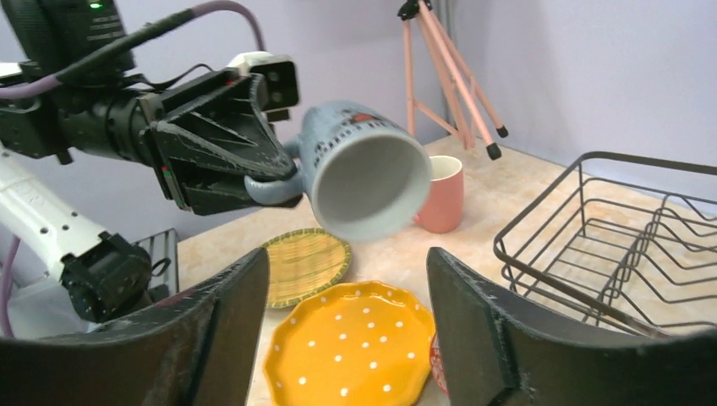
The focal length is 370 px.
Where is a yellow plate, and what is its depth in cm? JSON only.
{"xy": [347, 357], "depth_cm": 40.6}
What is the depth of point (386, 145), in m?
0.190
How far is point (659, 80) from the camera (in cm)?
52.0
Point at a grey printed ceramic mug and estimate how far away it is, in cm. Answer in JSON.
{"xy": [362, 177], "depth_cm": 19.9}
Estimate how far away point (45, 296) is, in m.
0.631
